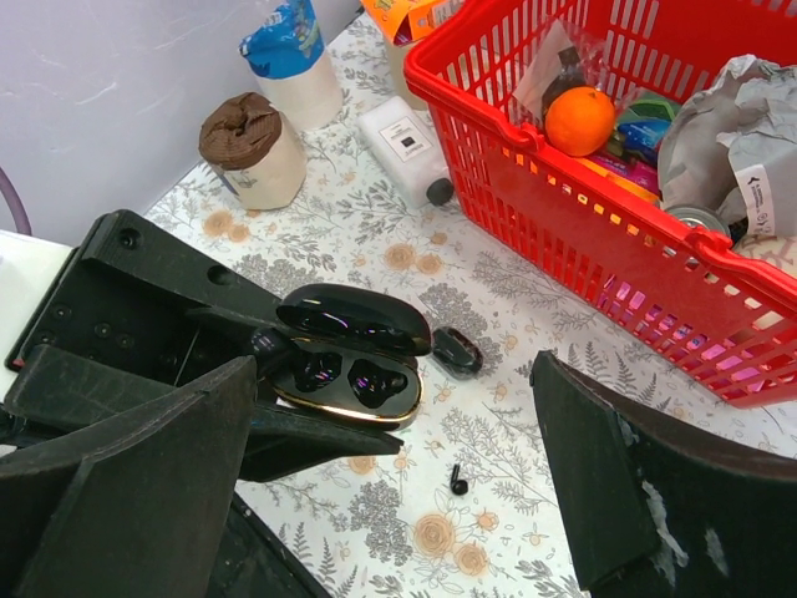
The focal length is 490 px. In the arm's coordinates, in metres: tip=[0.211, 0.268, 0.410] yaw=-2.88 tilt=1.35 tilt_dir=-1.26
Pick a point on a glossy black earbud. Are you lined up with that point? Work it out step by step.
Glossy black earbud: pixel (375, 385)
Where the gripper would land if it went straight down: (403, 383)
Error right in the image ≈ -0.009 m
Error up in the image ≈ -0.001 m
Image right, in the arm's axes = (cos(yaw), sin(yaw)) = (cos(-2.88), sin(-2.88)) = (-0.966, -0.259)
Image up, in the arm's axes = (-sin(yaw), cos(yaw)) = (0.259, -0.966)
Move = error right · image right + error up · image up = -0.009 · (-0.966, -0.259) + (-0.001) · (0.259, -0.966) = (0.008, 0.003) m
Target = tip + move = (0.211, 0.268) + (0.008, 0.003) = (0.219, 0.271) m
Length of the move = √(0.008² + 0.003²) = 0.009 m
Lined up (within 0.02 m)? 0.009 < 0.02, so yes
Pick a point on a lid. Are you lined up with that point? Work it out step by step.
Lid: pixel (358, 318)
Where the gripper would land if it went straight down: (403, 383)
Error right in the image ≈ -0.012 m
Error up in the image ≈ 0.017 m
Image right, in the arm's axes = (cos(yaw), sin(yaw)) = (cos(-2.88), sin(-2.88)) = (-0.966, -0.259)
Image up, in the arm's axes = (-sin(yaw), cos(yaw)) = (0.259, -0.966)
Move = error right · image right + error up · image up = -0.012 · (-0.966, -0.259) + 0.017 · (0.259, -0.966) = (0.016, -0.013) m
Target = tip + move = (0.211, 0.268) + (0.016, -0.013) = (0.227, 0.255) m
Length of the move = √(0.016² + (-0.013)²) = 0.021 m
Lined up (within 0.02 m)? 0.021 ≥ 0.02, so no
